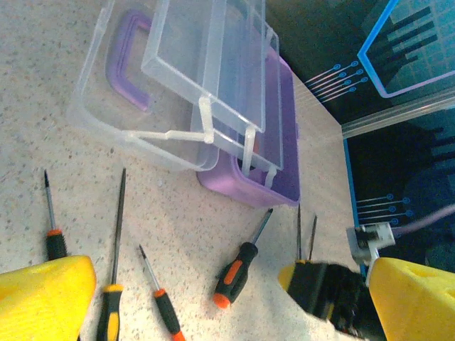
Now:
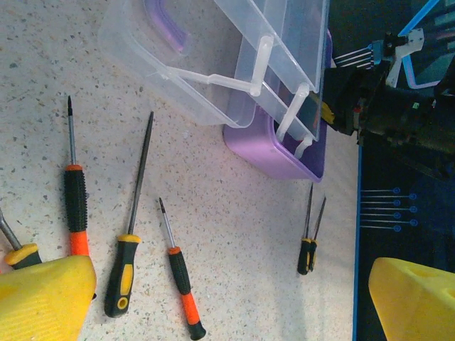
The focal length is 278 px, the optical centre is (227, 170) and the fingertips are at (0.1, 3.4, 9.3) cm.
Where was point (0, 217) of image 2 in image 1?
out of view
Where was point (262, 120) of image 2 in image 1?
[227, 160]
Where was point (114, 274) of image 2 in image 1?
[102, 324]
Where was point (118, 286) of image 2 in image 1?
[105, 335]
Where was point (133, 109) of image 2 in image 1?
[106, 170]
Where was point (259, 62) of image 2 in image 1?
[204, 117]
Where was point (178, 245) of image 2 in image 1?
[164, 287]
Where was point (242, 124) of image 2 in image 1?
[206, 167]
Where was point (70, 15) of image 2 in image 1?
[40, 101]
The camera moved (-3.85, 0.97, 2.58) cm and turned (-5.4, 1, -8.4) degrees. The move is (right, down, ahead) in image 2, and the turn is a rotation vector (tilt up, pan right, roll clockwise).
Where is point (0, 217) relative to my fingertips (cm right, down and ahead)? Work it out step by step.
Match in image 1: out of view, so can't triangulate
Estimated depth ≈ 16.1 cm
Right of the camera ≈ -13.4 cm
Down from the camera ≈ 2.8 cm
From the fingertips = (right, down, depth) − fingertips = (-13.4, 2.8, 16.1) − (0.1, 3.4, 9.3) = (-13.5, -0.6, 6.8) cm
Is that point where the fingertips would close? no
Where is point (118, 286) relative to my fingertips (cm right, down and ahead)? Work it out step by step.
Match in image 1: (105, 335)
Lens distortion: small
Without the rotation = (105, 335) rotated by (5.4, -1, 8.4) degrees = (85, 284)
Shift in x = 85 − 118 = -33 px
Pixels from centre = 85 − 227 = -142 px
Depth = (focal length × move right − pixels from centre × move ahead) / shift = (278 × (-3.85) − (-142) × 2.58) / (-33) = (-1070.3 − (-366.36)) / (-33) = -703.94 / (-33) = 21.3 cm
Right of the camera = (x − centre x) × depth / focal length = (118 − 227) × 21.3 / 278 = -8.4 cm
Down from the camera = (y − centre y) × depth / focal length = (286 − 170) × 21.3 / 278 = 8.9 cm
From the fingertips = (right, down, depth) − fingertips = (-8.4, 8.9, 21.3) − (0.1, 3.4, 9.3) = (-8.5, 5.5, 12.0) cm
Is that point where the fingertips would close? no
